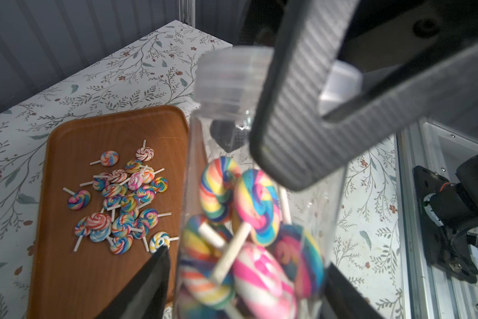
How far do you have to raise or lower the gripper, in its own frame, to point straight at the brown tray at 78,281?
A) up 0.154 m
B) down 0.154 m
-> B)
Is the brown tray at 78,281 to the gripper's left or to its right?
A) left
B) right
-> A)
